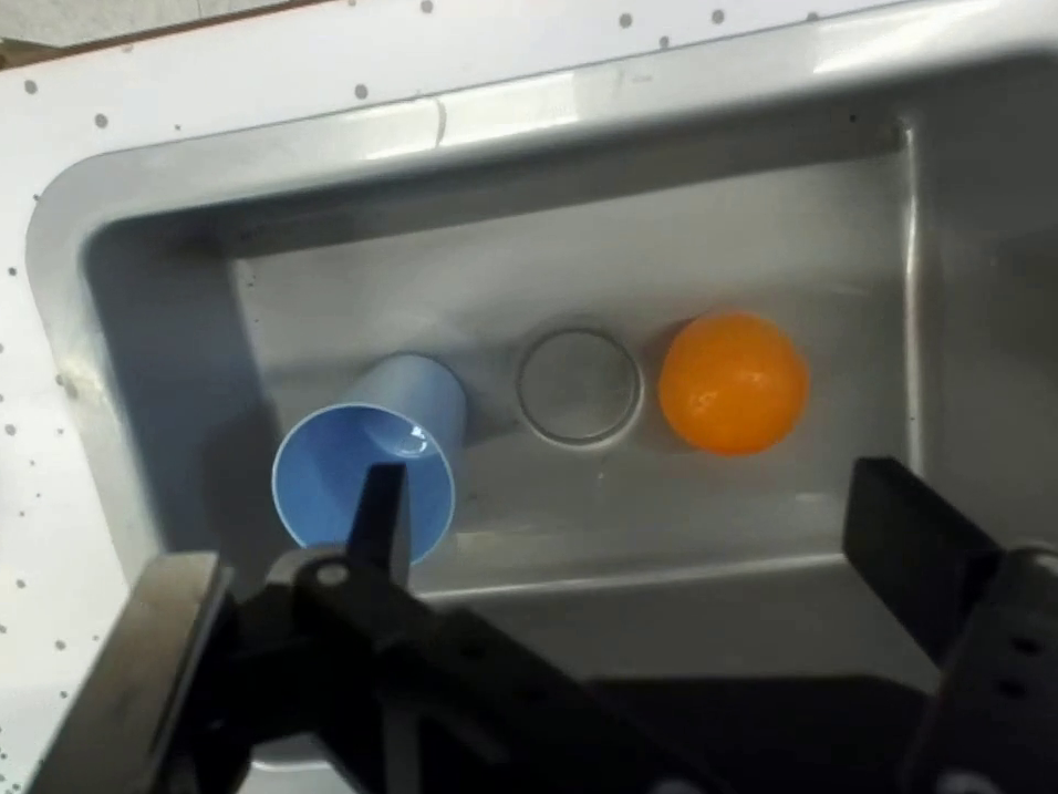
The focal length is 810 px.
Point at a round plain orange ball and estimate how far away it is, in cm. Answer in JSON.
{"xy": [733, 383], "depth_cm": 21.5}
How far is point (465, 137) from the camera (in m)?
0.171
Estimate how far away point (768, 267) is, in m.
0.242
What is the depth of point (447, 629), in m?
0.094
